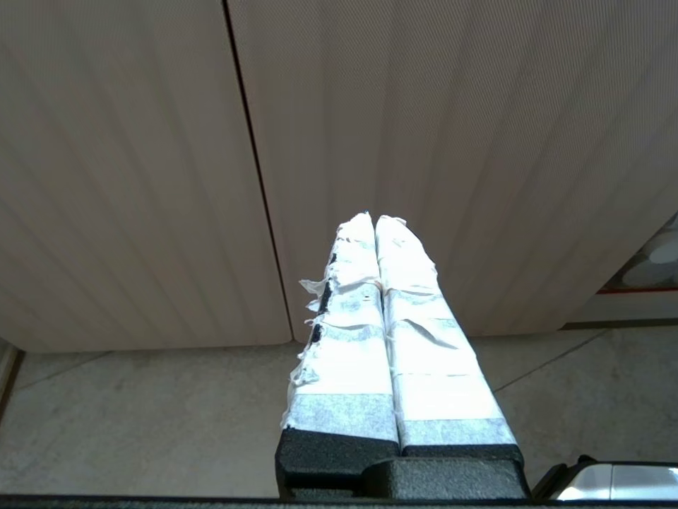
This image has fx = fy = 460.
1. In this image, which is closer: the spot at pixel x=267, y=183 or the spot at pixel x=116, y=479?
The spot at pixel x=267, y=183
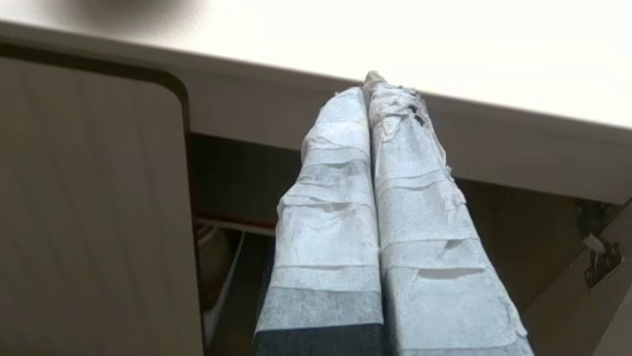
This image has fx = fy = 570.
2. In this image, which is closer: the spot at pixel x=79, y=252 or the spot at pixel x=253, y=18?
The spot at pixel x=253, y=18
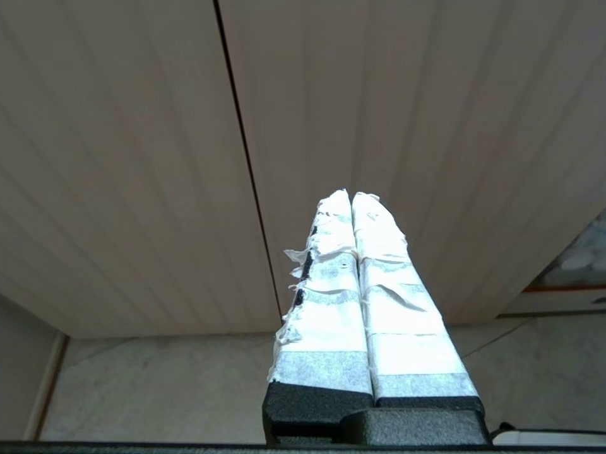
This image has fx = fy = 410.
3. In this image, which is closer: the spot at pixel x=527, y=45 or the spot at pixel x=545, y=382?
The spot at pixel x=527, y=45
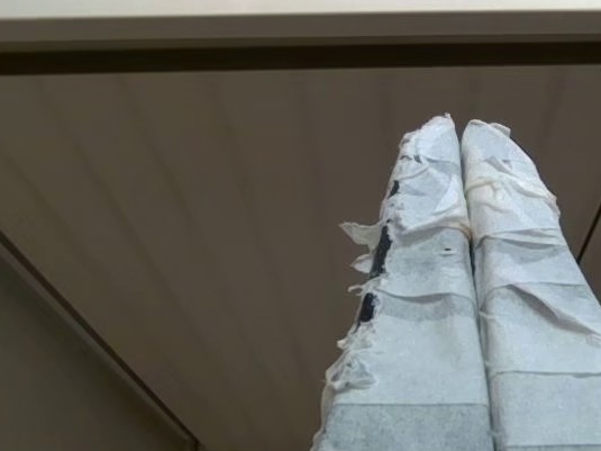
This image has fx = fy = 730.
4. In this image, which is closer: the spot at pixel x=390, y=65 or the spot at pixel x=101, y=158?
The spot at pixel x=390, y=65
